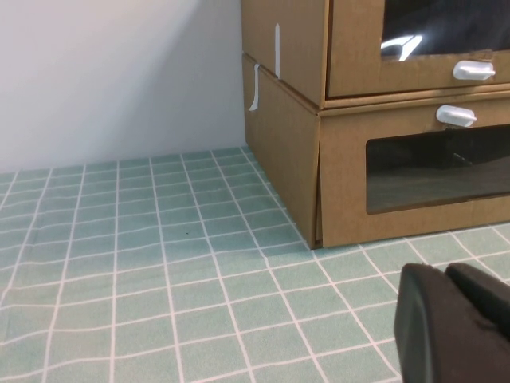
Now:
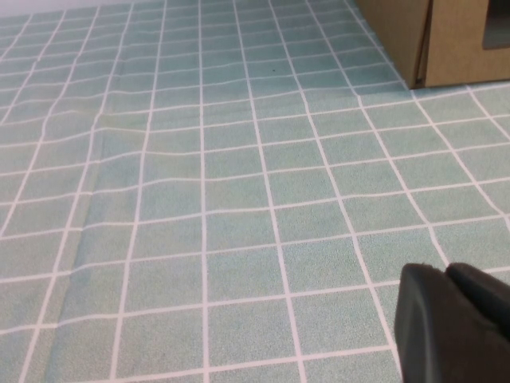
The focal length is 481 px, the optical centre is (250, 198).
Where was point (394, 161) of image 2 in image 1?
[300, 324]
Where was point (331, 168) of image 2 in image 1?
[242, 335]
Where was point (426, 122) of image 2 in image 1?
[327, 281]
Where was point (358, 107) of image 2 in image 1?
[266, 268]
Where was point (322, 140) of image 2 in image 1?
[233, 305]
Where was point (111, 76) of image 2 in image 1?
[23, 246]
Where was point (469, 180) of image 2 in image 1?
[368, 341]
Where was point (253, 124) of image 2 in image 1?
[166, 291]
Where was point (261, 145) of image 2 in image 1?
[174, 314]
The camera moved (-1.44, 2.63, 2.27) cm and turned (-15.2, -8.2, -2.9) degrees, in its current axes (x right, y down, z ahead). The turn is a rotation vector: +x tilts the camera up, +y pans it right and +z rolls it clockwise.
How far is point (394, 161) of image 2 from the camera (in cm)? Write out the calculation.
Match in image 1: (300, 324)
Lens distortion: small
Without the rotation = (300, 324) rotated by (15.2, 8.2, 2.9) degrees = (365, 199)
Parallax in y = 199 − 161 = 38 px
Pixels from centre = 199 − 198 = 1 px
Depth = (focal length × move down − pixels from centre × move ahead) ÷ parallax = (481 × 2.63 − 1 × 2.27) ÷ 38 = (1265.03 − 2.27) ÷ 38 = 1262.76 ÷ 38 = 33.2 cm
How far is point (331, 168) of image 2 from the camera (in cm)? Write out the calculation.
Match in image 1: (242, 335)
Lens distortion: small
Without the rotation = (242, 335) rotated by (15.2, 8.2, 2.9) degrees = (307, 205)
Parallax in y = 205 − 168 = 37 px
Pixels from centre = 205 − 198 = 7 px
Depth = (focal length × move down − pixels from centre × move ahead) ÷ parallax = (481 × 2.63 − 7 × 2.27) ÷ 37 = (1265.03 − 15.89) ÷ 37 = 1249.14 ÷ 37 = 33.8 cm
